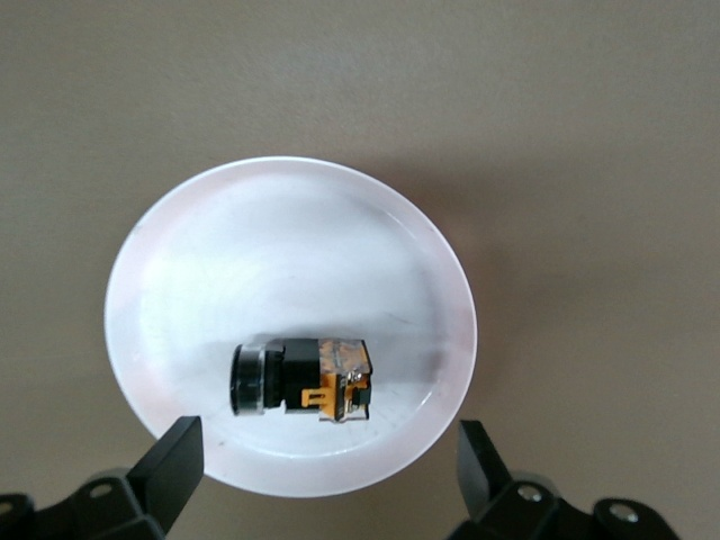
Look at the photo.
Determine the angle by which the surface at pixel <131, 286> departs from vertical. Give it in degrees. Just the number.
36
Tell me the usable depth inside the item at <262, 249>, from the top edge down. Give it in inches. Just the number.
0.8
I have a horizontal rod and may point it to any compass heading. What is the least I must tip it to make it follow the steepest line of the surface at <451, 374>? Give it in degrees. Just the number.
51
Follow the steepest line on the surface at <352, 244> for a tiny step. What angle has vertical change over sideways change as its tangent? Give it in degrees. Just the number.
5
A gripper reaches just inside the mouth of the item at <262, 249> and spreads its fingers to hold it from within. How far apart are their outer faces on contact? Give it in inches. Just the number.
7.0
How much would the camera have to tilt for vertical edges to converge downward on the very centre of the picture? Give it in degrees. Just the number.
16
